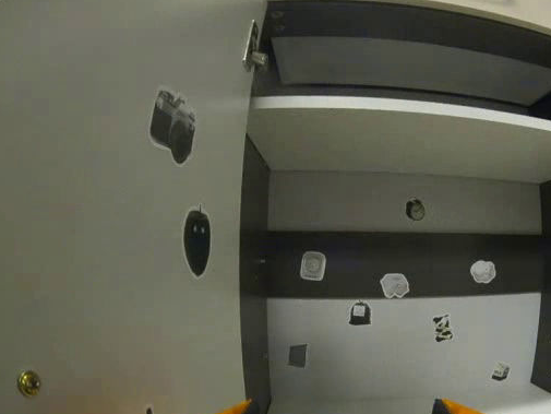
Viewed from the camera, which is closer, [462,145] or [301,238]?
[462,145]

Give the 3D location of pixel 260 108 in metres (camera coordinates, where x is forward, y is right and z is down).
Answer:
(0.344, -0.019, -0.113)

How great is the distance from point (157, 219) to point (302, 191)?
0.426m

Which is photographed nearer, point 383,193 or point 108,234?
point 108,234

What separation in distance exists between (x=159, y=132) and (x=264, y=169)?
1.239 ft

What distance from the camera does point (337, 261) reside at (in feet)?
1.816

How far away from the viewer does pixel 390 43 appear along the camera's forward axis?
1.422 feet

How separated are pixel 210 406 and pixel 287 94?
0.596 metres

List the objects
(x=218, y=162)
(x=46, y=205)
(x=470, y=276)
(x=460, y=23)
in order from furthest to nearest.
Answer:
1. (x=470, y=276)
2. (x=460, y=23)
3. (x=218, y=162)
4. (x=46, y=205)

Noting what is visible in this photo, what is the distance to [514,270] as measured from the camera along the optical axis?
0.486 meters

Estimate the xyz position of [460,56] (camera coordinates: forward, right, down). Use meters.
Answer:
(0.431, 0.261, -0.273)

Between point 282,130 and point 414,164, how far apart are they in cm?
21.6

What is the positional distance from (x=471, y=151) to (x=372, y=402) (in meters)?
0.480

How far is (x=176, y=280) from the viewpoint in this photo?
0.178 m

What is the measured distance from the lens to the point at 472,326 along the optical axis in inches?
19.38

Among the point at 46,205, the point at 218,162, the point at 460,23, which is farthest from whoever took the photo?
the point at 460,23

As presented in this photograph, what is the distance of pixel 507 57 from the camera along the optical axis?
1.293 ft

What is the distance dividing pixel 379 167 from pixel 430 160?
0.085m

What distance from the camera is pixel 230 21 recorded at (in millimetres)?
251

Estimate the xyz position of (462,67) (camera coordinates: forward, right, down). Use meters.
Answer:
(0.460, 0.278, -0.267)

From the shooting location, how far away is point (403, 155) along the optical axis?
45.4cm

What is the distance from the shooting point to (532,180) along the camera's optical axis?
48.7 cm
